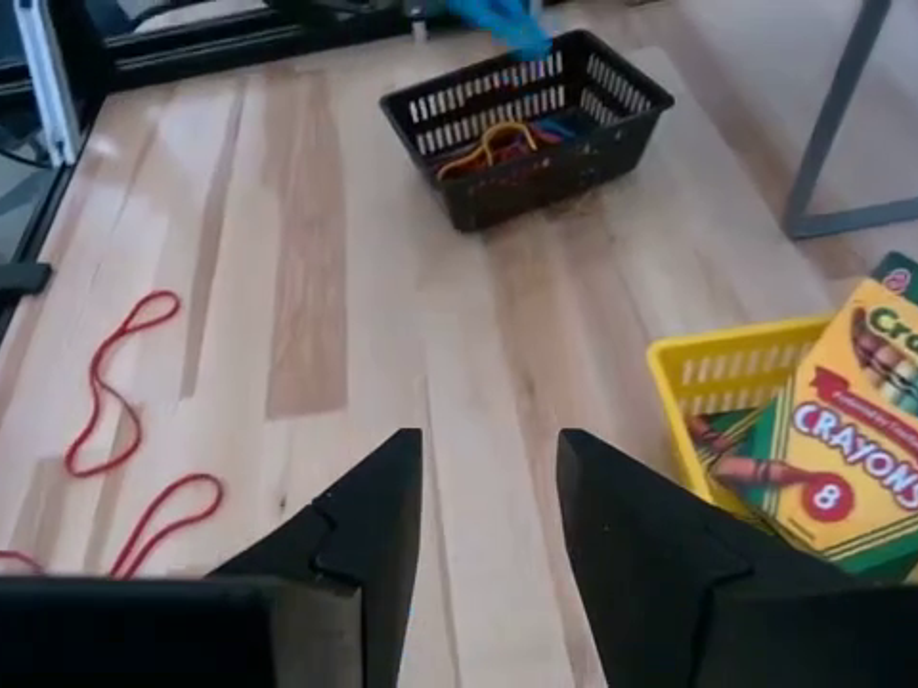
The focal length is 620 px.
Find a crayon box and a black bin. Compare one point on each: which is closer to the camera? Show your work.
Crayon box: at (892, 430), depth ≈ 22.3 cm
Black bin: at (580, 86), depth ≈ 44.4 cm
Depths: 22.3 < 44.4
Closer to the camera: crayon box
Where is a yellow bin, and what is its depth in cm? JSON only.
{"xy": [721, 371], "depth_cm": 26.9}
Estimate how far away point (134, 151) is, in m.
0.526
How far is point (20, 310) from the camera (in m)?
0.421
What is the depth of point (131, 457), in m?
0.334
